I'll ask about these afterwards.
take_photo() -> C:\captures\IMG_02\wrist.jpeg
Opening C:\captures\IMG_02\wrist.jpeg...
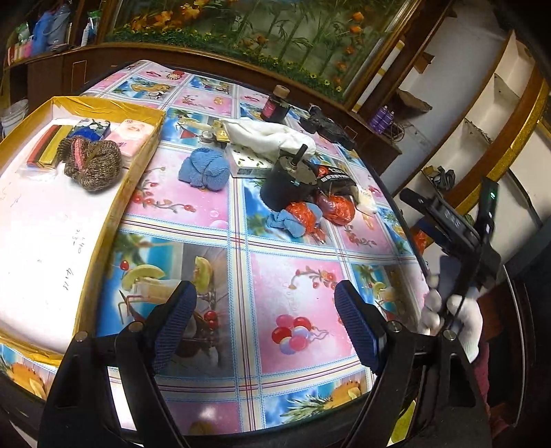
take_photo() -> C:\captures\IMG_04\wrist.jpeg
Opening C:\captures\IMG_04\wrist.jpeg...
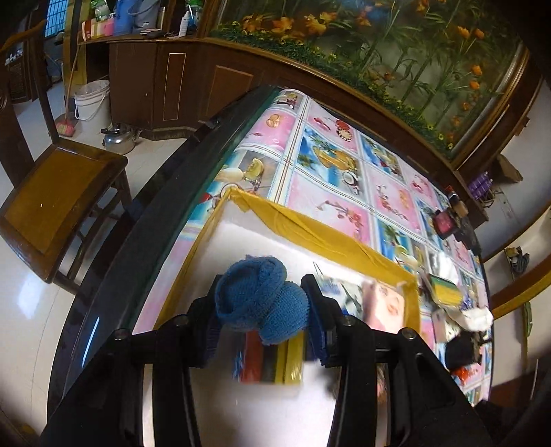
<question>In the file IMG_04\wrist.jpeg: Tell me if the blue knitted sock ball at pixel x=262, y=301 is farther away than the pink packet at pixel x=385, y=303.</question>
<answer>No.</answer>
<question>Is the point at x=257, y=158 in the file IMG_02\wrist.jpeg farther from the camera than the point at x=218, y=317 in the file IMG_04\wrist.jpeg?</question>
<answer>Yes.</answer>
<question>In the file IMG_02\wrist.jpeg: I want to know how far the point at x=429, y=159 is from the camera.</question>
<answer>1.025 m.</answer>
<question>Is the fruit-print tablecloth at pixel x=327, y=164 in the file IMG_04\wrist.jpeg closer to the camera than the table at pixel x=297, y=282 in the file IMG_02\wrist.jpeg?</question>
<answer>No.</answer>
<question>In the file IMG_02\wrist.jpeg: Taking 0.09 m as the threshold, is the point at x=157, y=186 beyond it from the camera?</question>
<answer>Yes.</answer>
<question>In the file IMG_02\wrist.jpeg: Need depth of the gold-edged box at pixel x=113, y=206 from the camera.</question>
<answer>0.137 m.</answer>
